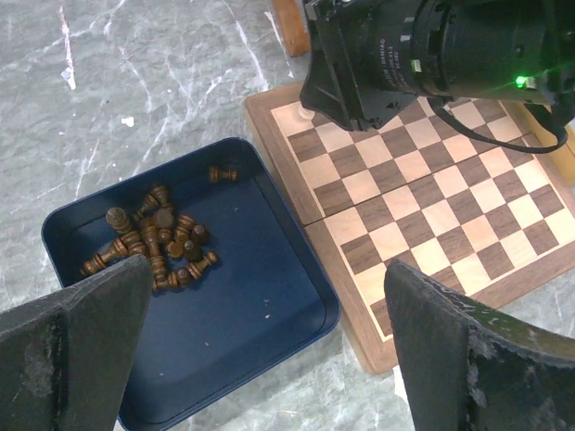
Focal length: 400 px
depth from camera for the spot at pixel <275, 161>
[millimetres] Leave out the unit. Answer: 385
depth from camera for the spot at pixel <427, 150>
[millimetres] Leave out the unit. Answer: 416
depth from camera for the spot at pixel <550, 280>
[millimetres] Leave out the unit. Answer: 397
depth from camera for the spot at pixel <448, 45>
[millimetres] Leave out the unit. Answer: 195
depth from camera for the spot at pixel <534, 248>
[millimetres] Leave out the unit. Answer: 402
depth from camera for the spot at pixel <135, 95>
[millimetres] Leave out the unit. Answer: 409
